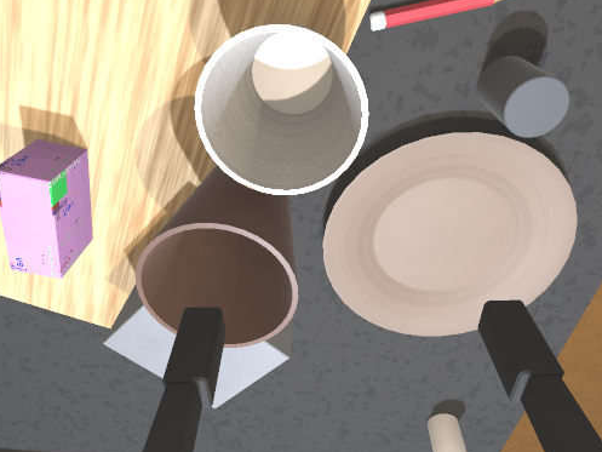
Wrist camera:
The plate at <448, 233> is how far from the pencil at <433, 9> (centimetres)? Answer in JSON. -> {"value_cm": 16.0}
Is the plate at <448, 233> nearer to the point the photo was taken from than the pencil at <433, 9>? Answer in JSON. -> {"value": false}
Estimate, in the real 3D scene, the distance from the cup at <281, 109> to the cylinder at <523, 96>. Use centimetres. Answer in JSON. -> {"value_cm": 14.3}
Of the cylinder at <523, 96> and the box at <45, 207>, which lies nearer to the camera? Answer in JSON. -> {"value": "cylinder"}
Report the depth value at pixel <39, 142>. Use centimetres. Answer in JSON. -> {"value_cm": 30.8}
